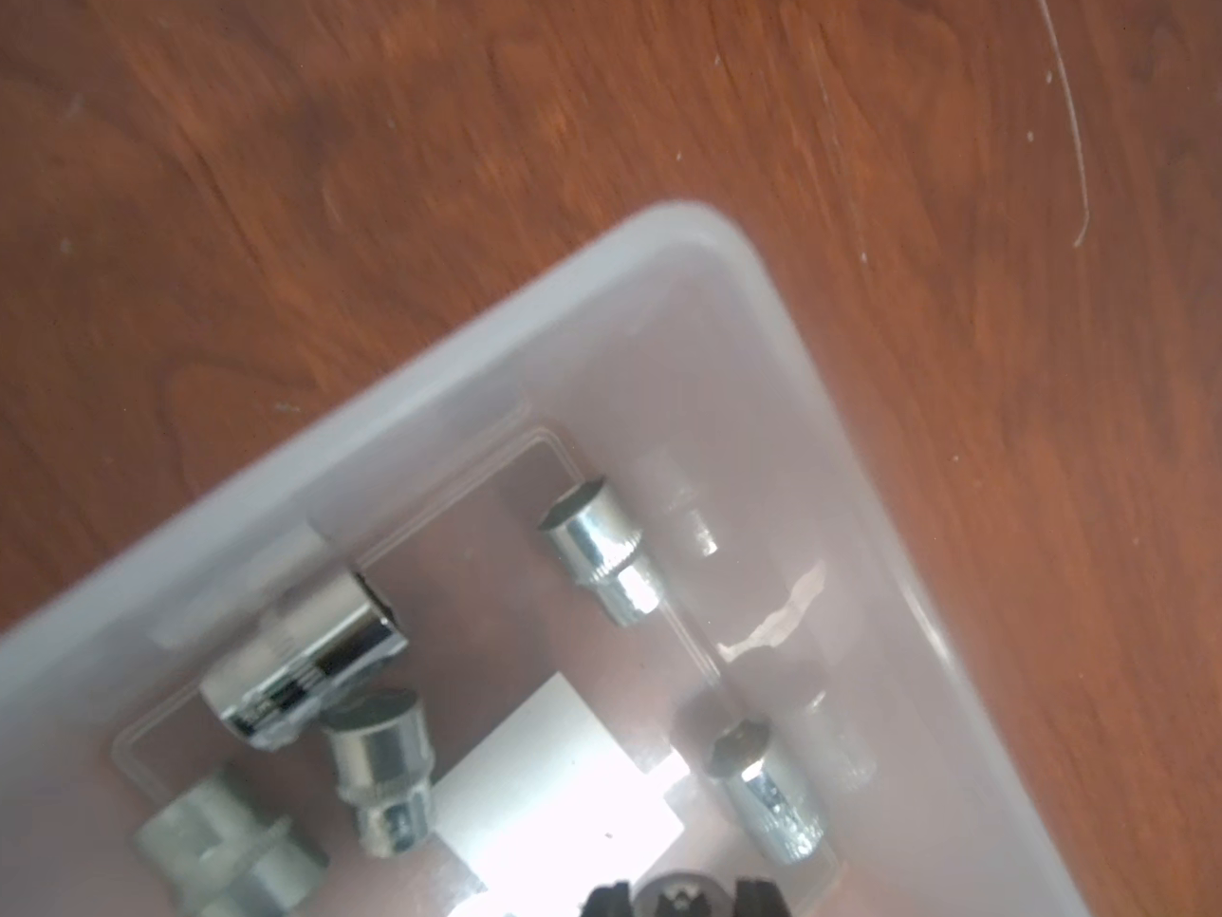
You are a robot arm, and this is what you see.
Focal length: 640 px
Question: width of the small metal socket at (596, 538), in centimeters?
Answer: 1.6 cm.

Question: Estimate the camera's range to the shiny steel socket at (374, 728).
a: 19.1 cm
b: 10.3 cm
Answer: b

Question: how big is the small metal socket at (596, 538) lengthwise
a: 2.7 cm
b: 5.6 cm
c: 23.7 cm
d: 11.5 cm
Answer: a

